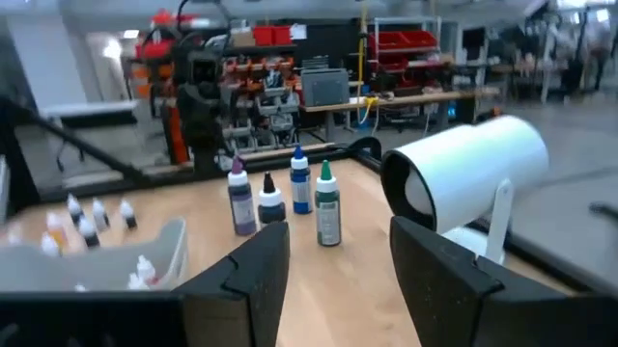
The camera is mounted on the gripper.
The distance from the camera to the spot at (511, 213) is 1 foot.
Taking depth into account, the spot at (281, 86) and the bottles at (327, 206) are 7 feet apart.
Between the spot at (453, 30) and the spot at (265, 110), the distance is 10 feet.
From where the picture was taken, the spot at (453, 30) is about 14 feet away.
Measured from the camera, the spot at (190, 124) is 2 feet away.
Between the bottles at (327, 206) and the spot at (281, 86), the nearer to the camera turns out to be the bottles at (327, 206).
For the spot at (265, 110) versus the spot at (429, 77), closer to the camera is the spot at (265, 110).
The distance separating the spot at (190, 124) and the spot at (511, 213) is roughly 2 feet.
